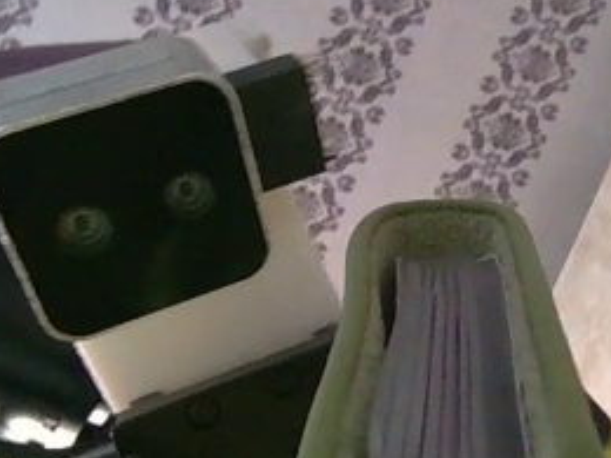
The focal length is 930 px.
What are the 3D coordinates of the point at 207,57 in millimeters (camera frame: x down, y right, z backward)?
(-29, -16, -163)

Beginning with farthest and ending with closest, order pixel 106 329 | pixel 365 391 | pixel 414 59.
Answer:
1. pixel 414 59
2. pixel 106 329
3. pixel 365 391

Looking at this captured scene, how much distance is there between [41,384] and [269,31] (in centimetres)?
52.9

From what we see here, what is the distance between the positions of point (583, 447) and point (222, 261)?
0.401 ft

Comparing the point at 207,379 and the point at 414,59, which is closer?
the point at 207,379

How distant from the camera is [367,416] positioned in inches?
2.53

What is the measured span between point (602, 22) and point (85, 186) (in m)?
0.663

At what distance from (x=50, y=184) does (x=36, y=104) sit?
0.013 m

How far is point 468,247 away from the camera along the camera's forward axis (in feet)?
0.283

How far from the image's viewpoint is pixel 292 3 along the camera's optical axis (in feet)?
2.387

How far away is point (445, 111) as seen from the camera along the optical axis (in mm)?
747

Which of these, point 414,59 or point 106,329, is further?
point 414,59

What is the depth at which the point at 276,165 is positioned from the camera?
171mm

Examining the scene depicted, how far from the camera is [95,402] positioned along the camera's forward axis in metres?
0.240

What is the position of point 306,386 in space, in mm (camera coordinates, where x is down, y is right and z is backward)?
(30, 1, -179)

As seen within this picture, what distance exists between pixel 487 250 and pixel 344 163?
668 mm

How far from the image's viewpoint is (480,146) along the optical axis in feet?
2.470

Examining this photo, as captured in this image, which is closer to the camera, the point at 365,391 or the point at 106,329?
the point at 365,391

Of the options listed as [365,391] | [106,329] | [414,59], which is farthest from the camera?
[414,59]

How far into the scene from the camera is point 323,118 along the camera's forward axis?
0.744m

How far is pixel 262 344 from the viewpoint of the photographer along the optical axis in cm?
18.6

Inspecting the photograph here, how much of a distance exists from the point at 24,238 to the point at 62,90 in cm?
2.5

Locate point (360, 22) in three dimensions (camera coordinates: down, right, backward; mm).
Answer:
(-162, 45, -732)
